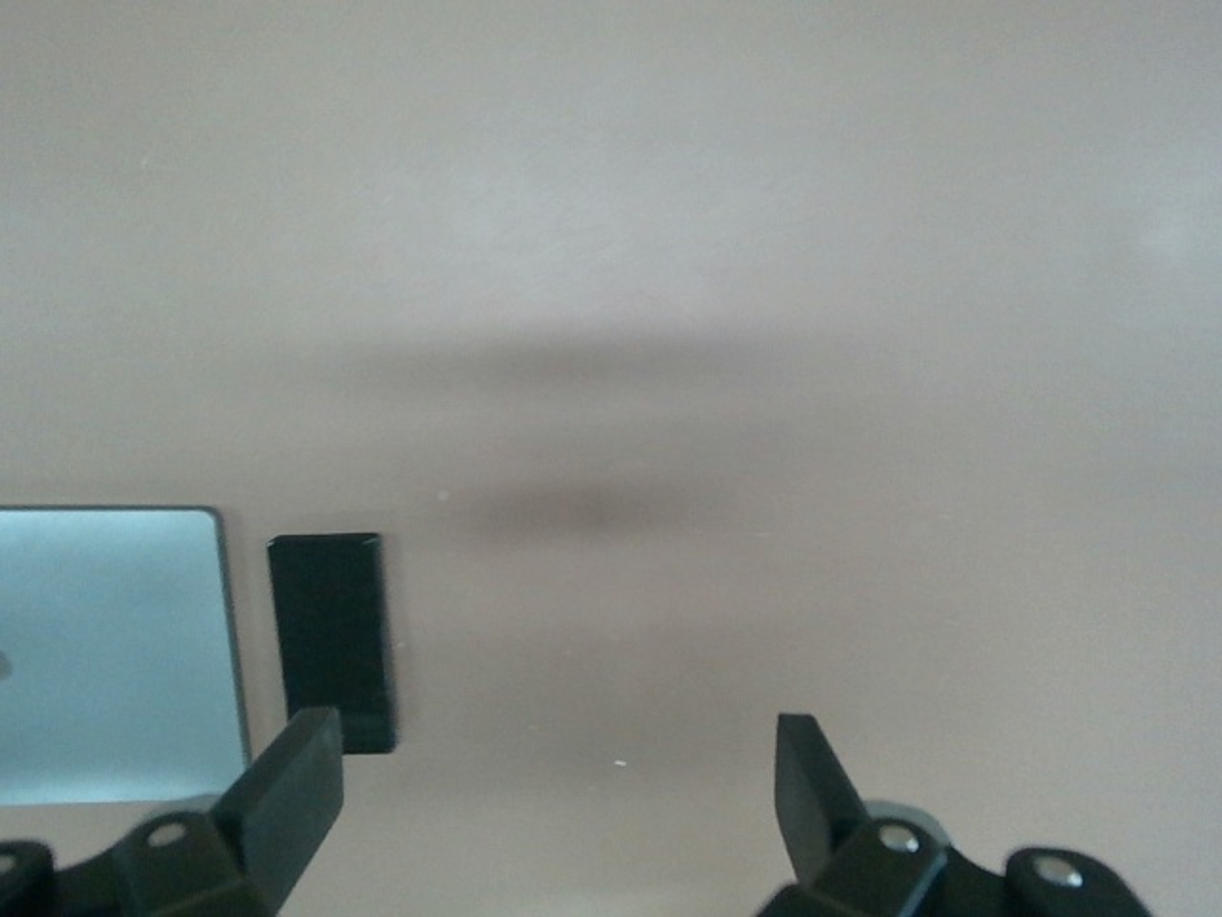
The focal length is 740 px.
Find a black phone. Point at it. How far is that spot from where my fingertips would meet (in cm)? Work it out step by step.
Where the fingertips would meet: pixel (567, 730), depth ≈ 16.4 cm
Black phone: pixel (329, 591), depth ≈ 48.9 cm
Forward = object depth - fingertip depth = 48.9 - 16.4 = 32.5 cm
Right of the fingertips ≈ -17.9 cm
Down from the fingertips ≈ 2.6 cm
Straight-line distance = sqrt(forward^2 + right^2 + down^2) = sqrt(32.5^2 + (-17.9)^2 + 2.6^2) = 37.2 cm
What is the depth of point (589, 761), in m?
0.54
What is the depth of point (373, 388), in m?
0.47
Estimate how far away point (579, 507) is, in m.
0.49
